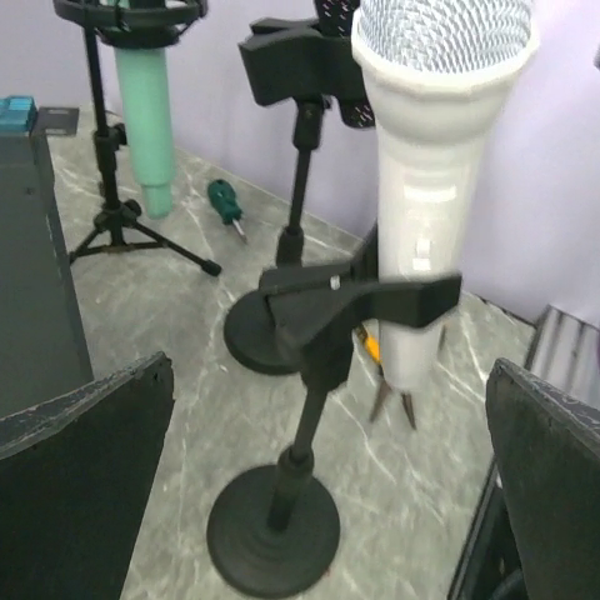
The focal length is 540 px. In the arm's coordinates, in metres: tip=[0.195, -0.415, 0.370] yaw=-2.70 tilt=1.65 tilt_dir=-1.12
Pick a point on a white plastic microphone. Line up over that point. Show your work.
White plastic microphone: pixel (443, 50)
Going straight down, the gripper lands: below the image
Offset right in the image ≈ 0.015 m
Offset up in the image ≈ 0.052 m
Image right, in the arm's axes = (cos(yaw), sin(yaw)) = (cos(-2.70), sin(-2.70)) = (-0.904, -0.427)
Image up, in the arm's axes = (-sin(yaw), cos(yaw)) = (0.427, -0.904)
Move = offset right · image right + offset up · image up = 0.015 · (-0.904, -0.427) + 0.052 · (0.427, -0.904) = (0.009, -0.053) m
Goal = tip + move = (0.195, -0.415) + (0.009, -0.053) = (0.204, -0.468) m
Length of the move = √(0.009² + (-0.053)²) = 0.054 m
Lined up before the move (within 0.02 m)? 0.054 ≥ 0.02, so no
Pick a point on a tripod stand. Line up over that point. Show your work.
Tripod stand: pixel (129, 30)
Going straight down, the gripper lands: below the image
Offset right in the image ≈ -0.129 m
Offset up in the image ≈ 0.260 m
Image right, in the arm's axes = (cos(yaw), sin(yaw)) = (cos(-2.70), sin(-2.70)) = (-0.904, -0.427)
Image up, in the arm's axes = (-sin(yaw), cos(yaw)) = (0.427, -0.904)
Move = offset right · image right + offset up · image up = -0.129 · (-0.904, -0.427) + 0.260 · (0.427, -0.904) = (0.228, -0.180) m
Goal = tip + move = (0.195, -0.415) + (0.228, -0.180) = (0.423, -0.595) m
Length of the move = √(0.228² + (-0.180)²) = 0.290 m
Lined up before the move (within 0.02 m)? 0.290 ≥ 0.02, so no
